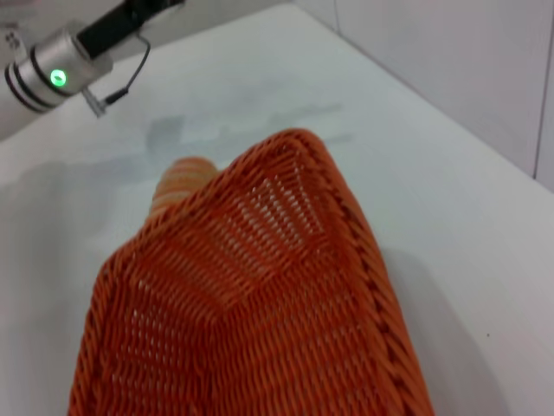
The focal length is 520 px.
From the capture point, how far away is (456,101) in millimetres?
561

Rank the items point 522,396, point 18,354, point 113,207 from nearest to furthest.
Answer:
point 522,396
point 18,354
point 113,207

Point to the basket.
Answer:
(260,286)

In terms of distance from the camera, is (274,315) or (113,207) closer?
(274,315)

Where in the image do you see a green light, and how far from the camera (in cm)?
(52, 74), 51.0 cm

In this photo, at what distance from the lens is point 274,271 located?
46.2cm

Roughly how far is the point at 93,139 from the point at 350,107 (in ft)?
1.141

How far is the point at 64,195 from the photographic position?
24.94 inches

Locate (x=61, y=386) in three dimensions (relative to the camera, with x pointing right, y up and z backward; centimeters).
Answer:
(-18.0, -14.5, -43.1)

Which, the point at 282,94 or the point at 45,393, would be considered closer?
the point at 45,393

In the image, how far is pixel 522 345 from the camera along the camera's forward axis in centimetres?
37.6

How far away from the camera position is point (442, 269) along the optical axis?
43.8cm

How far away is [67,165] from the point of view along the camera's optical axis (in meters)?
0.683

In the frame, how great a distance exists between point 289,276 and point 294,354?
7.9 cm

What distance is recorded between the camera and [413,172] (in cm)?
53.5

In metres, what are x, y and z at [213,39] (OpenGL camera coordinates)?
(-0.117, 0.285, -0.884)

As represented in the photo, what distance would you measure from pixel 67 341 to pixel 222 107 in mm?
369

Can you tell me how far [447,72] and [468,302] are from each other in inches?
10.13

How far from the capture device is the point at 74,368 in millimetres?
443
